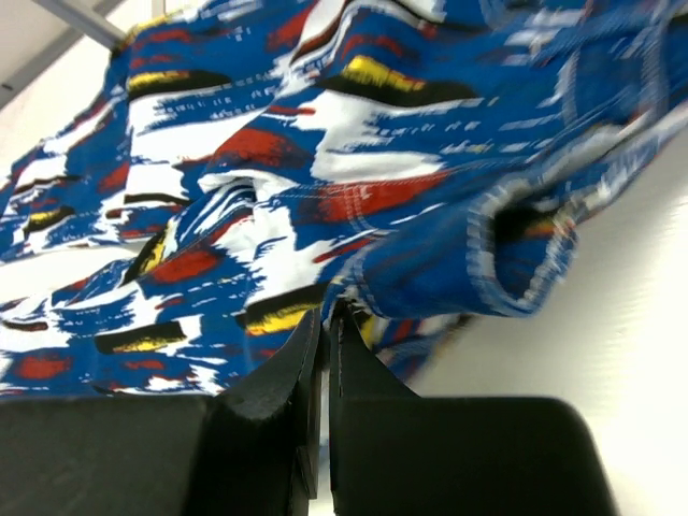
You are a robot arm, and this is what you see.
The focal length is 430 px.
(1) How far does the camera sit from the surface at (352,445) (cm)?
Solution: The camera sees the surface at (352,445) at a depth of 3.1cm.
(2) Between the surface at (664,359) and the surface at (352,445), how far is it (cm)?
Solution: The distance separating the surface at (352,445) and the surface at (664,359) is roughly 22.5cm.
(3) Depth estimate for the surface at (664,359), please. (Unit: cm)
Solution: In this image, the depth of the surface at (664,359) is roughly 19.7cm.
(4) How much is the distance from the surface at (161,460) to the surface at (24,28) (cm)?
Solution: The straight-line distance between the surface at (161,460) and the surface at (24,28) is 84.9cm.
